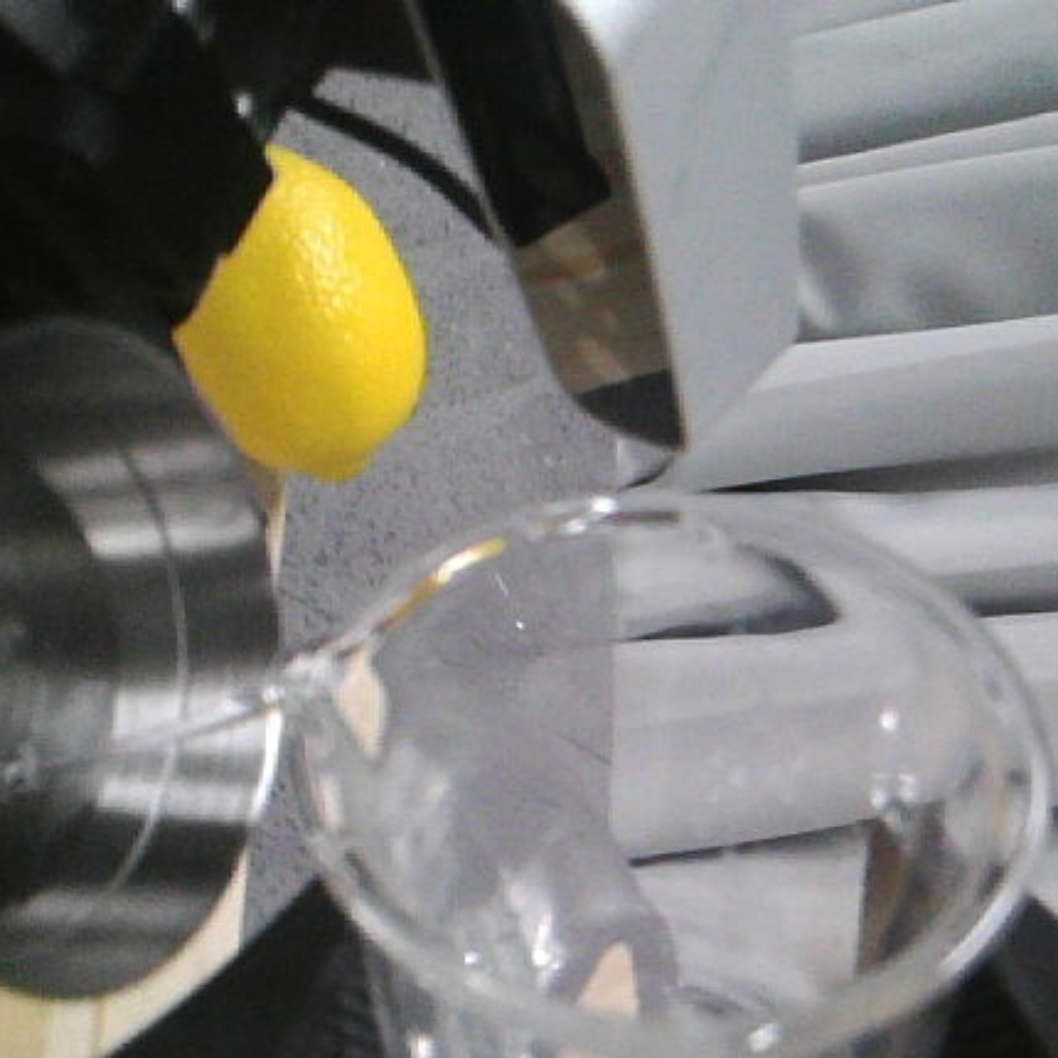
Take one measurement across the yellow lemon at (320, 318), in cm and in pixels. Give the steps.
True size ≈ 7.2 cm
Edges: (251, 457), (373, 213)
Size in the image = √((373 − 251)² + (457 − 213)²) = 273 px
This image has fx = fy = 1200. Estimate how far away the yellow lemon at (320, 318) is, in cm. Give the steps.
Depth = focal length × true size ÷ size in the image = 1200 × 7.2 ÷ 273 = 31.6 cm
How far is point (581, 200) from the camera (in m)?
0.12
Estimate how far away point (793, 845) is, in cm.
13.1
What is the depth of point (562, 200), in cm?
12.0
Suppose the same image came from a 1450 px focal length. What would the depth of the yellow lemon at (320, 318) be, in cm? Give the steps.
Depth = focal length × true size ÷ size in the image = 1450 × 7.2 ÷ 273 = 38.2 cm
